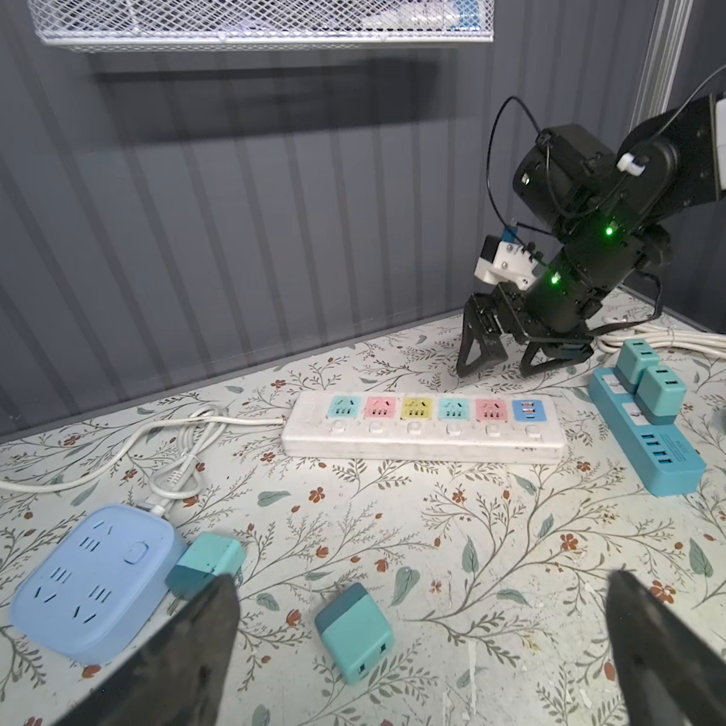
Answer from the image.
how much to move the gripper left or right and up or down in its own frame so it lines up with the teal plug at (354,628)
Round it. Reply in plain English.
To line the gripper up with the teal plug at (354,628) in its own frame, it should move 5 cm to the left and 20 cm down.
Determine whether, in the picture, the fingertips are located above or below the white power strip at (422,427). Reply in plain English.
In the picture, the fingertips are below the white power strip at (422,427).
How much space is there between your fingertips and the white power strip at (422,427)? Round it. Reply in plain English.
35 cm in a straight line.
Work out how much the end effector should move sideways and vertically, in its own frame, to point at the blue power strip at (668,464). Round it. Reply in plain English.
In the tool frame, pointing the fingers straight at the blue power strip at (668,464) calls for a shift of 24 cm to the right and 17 cm down.
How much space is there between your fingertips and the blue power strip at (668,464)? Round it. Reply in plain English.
38 cm in a straight line.
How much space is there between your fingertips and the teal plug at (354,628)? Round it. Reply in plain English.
24 cm in a straight line.
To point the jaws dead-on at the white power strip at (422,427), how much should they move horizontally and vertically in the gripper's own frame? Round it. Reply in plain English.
You'd move 1 cm to the right and 17 cm down.
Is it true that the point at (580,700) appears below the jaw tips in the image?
Yes.
